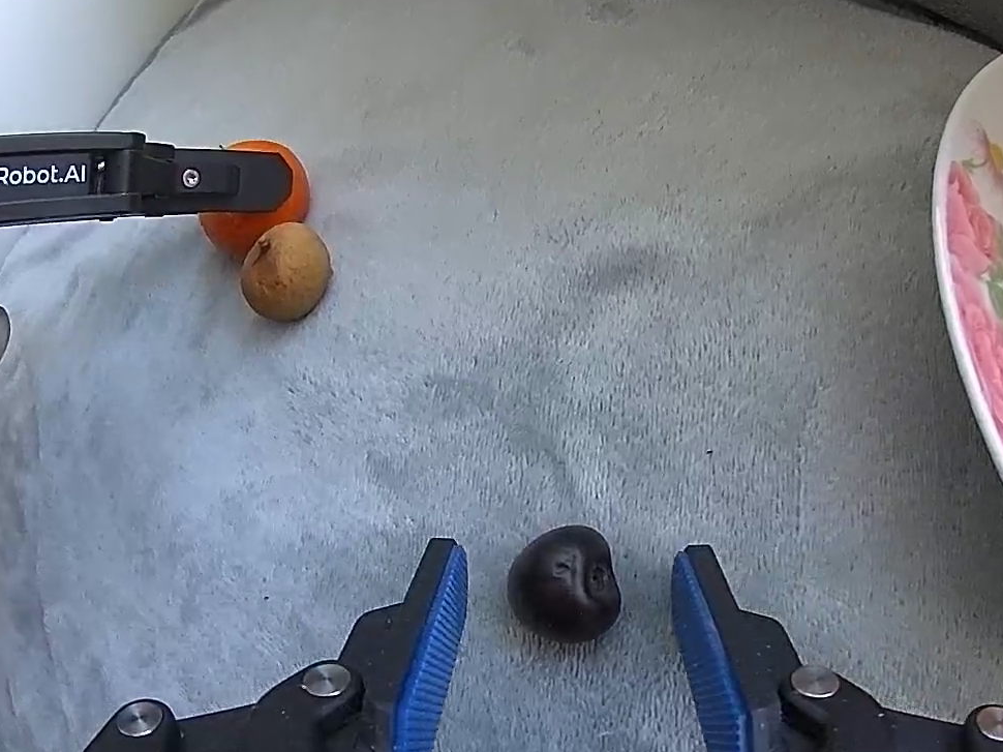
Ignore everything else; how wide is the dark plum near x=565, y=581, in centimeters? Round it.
2cm
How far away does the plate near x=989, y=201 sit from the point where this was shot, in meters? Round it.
0.11m
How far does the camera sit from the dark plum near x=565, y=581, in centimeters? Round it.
12cm
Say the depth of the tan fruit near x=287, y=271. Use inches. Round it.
6in
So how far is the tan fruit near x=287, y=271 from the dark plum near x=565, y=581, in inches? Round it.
5in
